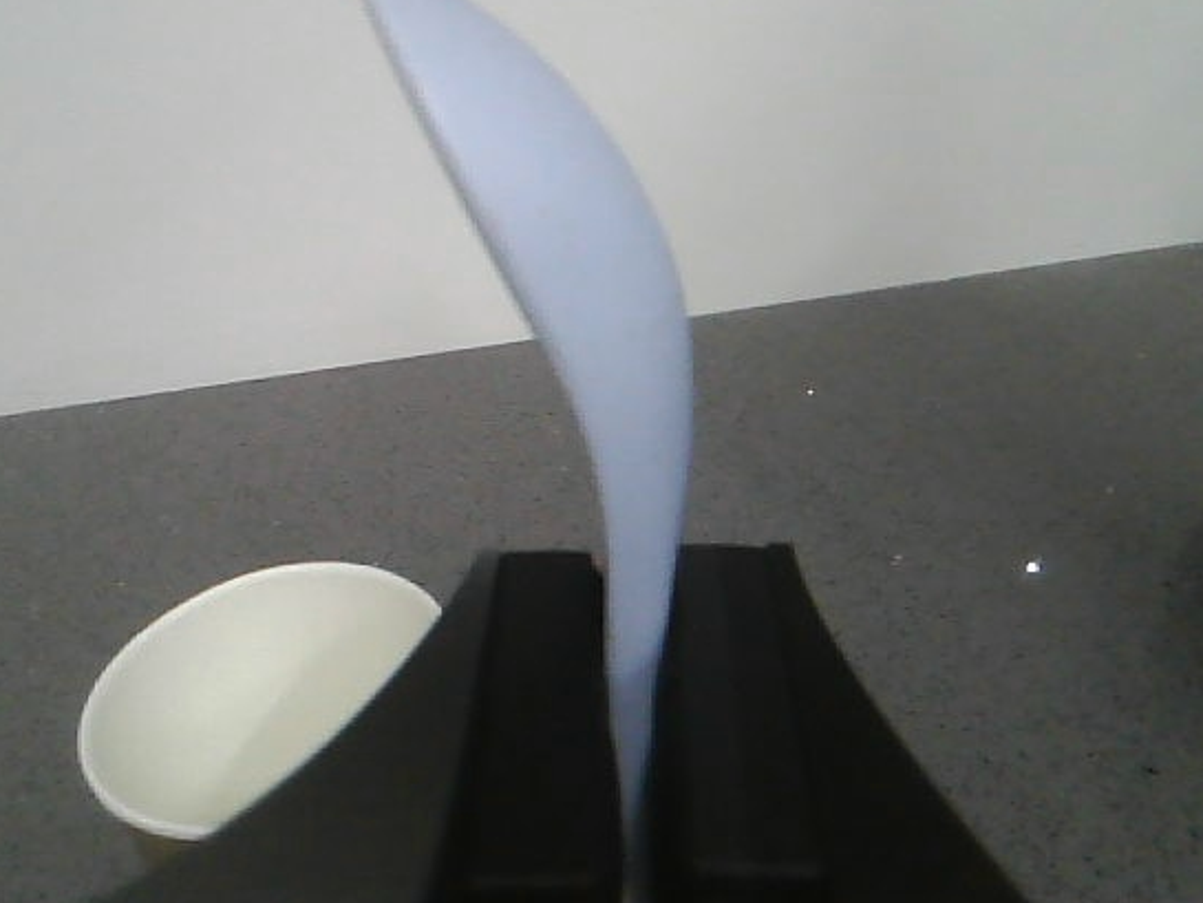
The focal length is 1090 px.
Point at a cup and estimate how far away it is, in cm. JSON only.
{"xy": [241, 694], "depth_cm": 31.3}
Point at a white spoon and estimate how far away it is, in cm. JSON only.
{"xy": [581, 263], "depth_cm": 9.0}
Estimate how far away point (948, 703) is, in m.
0.424
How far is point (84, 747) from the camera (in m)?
0.258
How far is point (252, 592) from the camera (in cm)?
30.8
